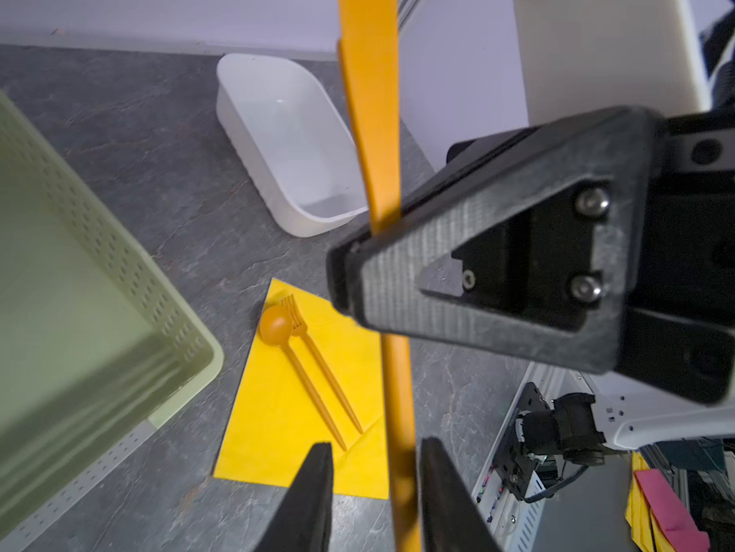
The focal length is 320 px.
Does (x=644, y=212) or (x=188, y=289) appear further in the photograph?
(x=188, y=289)

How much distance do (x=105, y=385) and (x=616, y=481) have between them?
0.885 m

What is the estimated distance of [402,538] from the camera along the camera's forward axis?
86 millimetres

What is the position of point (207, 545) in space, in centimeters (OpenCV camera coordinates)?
(-13.6, 21.4, 27.9)

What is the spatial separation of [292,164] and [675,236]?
47.8 cm

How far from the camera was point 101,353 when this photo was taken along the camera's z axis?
0.938 ft

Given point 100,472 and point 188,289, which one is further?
point 188,289

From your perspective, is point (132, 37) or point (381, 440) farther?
point (132, 37)

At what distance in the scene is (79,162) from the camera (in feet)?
1.103

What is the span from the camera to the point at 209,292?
0.359m

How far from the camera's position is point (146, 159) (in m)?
0.375

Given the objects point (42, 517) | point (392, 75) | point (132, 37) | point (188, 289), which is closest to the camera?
point (392, 75)

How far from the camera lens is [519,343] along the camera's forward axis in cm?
8.3

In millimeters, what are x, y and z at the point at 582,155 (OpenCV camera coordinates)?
(50, -26, 75)

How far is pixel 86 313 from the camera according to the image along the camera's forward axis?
11.42 inches

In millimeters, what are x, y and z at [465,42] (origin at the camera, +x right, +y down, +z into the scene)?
(204, -452, 670)

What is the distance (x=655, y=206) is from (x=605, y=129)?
0.029m

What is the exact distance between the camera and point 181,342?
11.48 inches

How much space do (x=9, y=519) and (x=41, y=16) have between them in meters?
0.466

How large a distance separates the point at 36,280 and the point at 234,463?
8.94 inches

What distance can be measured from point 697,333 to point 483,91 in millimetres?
732

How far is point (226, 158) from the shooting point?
1.430 ft

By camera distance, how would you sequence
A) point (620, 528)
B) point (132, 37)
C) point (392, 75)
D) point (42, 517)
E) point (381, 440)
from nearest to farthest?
point (392, 75), point (42, 517), point (381, 440), point (132, 37), point (620, 528)
